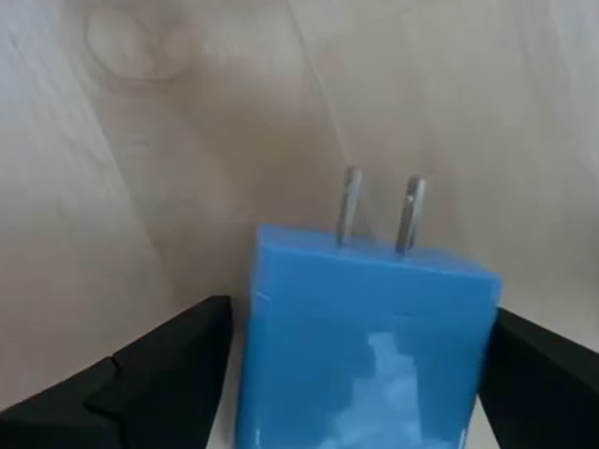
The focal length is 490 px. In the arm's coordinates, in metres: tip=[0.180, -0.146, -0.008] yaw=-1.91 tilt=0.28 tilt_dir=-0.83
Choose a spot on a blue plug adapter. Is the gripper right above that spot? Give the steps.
Blue plug adapter: at (360, 366)
Spot straight below the gripper: (345, 319)
Offset right in the image ~ -0.001 m
Offset up in the image ~ -0.003 m
Image right, in the arm's axes = (cos(yaw), sin(yaw)) = (cos(-1.91), sin(-1.91)) = (-0.333, -0.943)
Image up, in the arm's axes = (-sin(yaw), cos(yaw)) = (0.943, -0.333)
Move = offset right * image right + offset up * image up = -0.001 * (-0.333, -0.943) + (-0.003) * (0.943, -0.333) = (-0.002, 0.002) m
Goal = tip + move = (0.180, -0.146) + (-0.002, 0.002) = (0.178, -0.144) m
Length of the move = sqrt((-0.002)**2 + 0.002**2) = 0.003 m
Lined up (within 0.02 m)? 0.003 < 0.02, so yes
